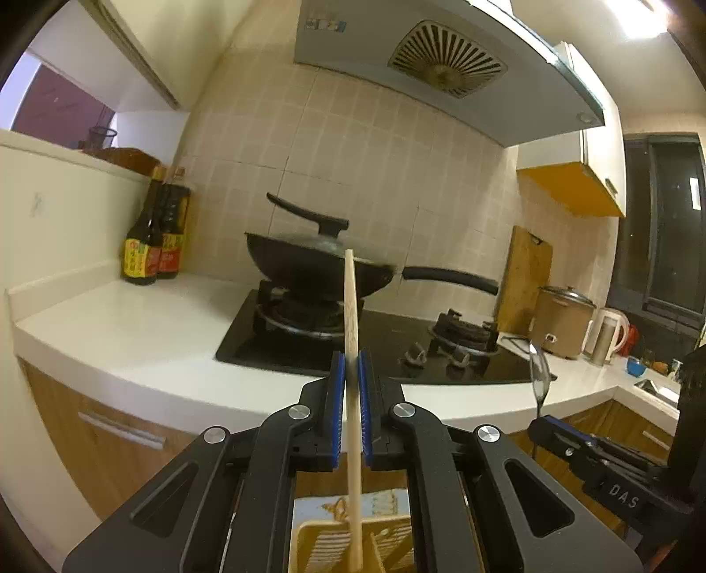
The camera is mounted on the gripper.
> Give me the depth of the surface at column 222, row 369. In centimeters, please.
It's roughly 29.8 centimeters from the lens.
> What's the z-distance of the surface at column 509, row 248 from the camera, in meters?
1.003 meters or so.
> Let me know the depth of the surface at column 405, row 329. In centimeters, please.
67.3 centimeters or so.
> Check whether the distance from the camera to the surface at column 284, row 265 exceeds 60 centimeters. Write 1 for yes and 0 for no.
0
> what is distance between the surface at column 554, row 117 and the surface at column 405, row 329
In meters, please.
approx 0.859 meters
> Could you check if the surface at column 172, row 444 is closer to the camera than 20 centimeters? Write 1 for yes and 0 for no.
0
